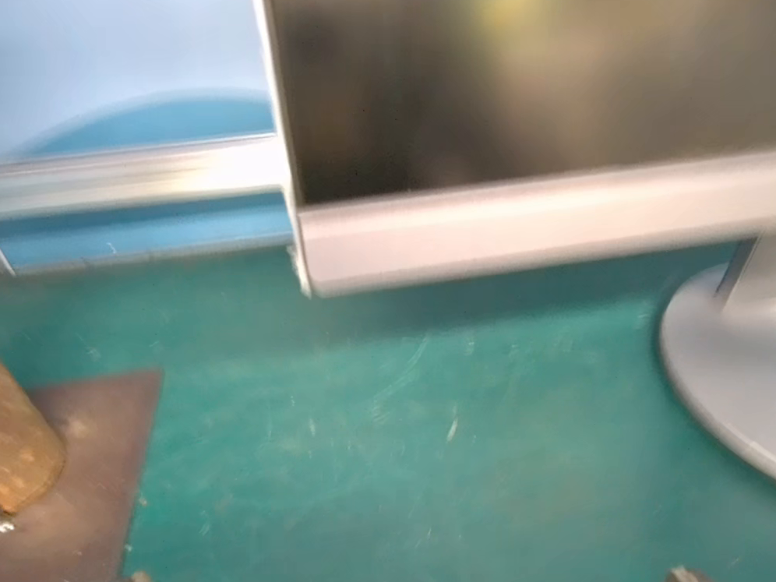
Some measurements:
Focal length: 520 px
### For the monitor, what's the left/right correction for the gripper? Tell me briefly.
About 0.049m to the right.

### How far forward until the jaws are level with the monitor? Tell me briefly.
0.062m forward.

### How far is the monitor from the tool's pointing line, up or down, in the wrist camera image? Tell me briefly.
0.086m up in the tool frame.

